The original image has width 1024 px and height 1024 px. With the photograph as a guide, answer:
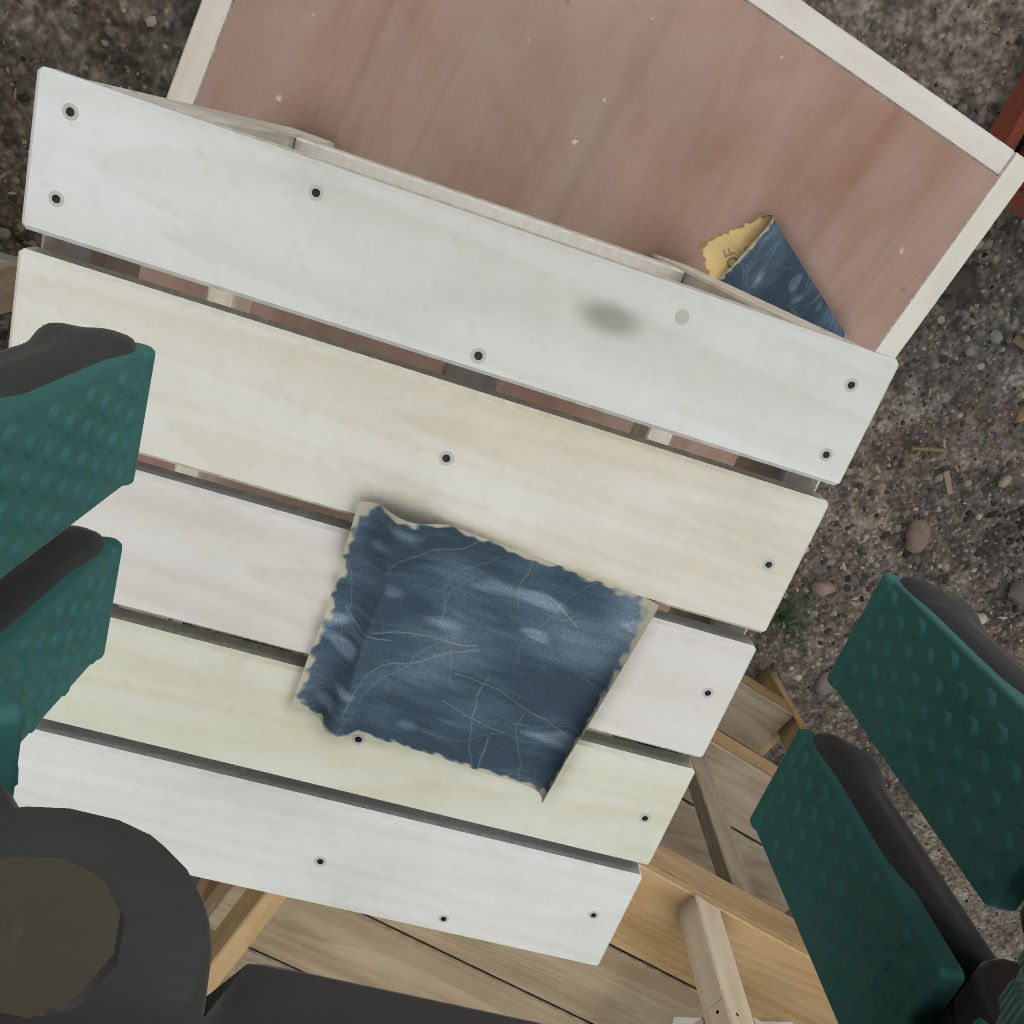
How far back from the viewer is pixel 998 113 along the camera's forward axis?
1.27 metres

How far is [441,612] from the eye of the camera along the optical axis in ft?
1.25

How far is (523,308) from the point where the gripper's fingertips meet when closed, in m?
0.23

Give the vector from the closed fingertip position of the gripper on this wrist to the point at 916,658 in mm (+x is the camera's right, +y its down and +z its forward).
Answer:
(59, 4, -14)

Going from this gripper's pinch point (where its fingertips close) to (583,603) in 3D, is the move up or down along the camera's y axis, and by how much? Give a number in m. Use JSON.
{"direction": "down", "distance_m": 0.026}

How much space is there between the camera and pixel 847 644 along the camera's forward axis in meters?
0.13

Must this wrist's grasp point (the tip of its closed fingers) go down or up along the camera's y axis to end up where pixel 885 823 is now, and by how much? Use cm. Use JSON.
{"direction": "down", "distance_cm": 2.8}

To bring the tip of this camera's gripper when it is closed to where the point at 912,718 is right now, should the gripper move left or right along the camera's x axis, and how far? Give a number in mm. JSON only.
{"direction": "right", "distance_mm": 57}

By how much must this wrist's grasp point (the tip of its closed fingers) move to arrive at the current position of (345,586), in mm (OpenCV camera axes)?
(-71, 18, 247)

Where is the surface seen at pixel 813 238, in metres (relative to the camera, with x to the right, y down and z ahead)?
(0.255, -0.232, 0.707)

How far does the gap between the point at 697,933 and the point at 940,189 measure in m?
0.70

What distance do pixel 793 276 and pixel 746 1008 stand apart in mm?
633

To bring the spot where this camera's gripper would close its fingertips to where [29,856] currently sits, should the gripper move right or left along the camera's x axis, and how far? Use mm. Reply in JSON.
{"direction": "left", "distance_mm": 18}

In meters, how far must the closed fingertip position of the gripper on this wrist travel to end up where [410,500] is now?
0.24

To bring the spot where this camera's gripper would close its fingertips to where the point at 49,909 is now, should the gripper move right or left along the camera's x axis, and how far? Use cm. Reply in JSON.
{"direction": "left", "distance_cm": 1.6}

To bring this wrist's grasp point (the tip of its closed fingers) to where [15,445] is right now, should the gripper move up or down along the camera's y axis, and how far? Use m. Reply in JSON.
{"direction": "up", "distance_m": 0.022}

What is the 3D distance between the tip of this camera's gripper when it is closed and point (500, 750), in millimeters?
301

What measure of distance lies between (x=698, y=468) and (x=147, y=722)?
0.937 ft

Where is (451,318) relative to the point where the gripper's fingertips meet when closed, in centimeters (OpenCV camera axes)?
(-2.1, -9.3, 20.5)

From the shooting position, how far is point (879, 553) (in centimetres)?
154.8
